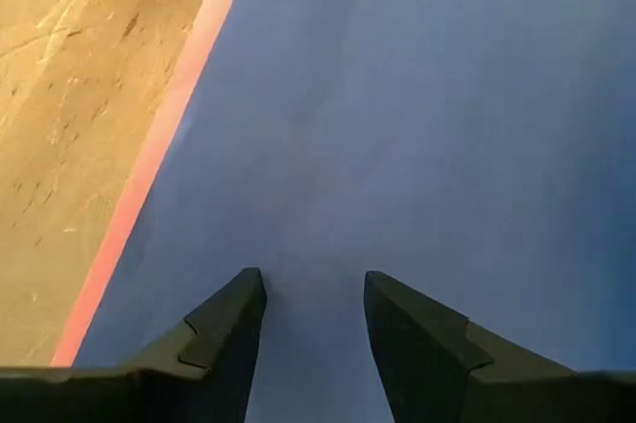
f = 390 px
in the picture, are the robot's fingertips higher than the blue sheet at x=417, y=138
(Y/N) N
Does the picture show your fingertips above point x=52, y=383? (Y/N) Y
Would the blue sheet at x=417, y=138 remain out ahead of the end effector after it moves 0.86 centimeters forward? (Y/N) Y
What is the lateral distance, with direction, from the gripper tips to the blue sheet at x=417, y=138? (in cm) right 3.2
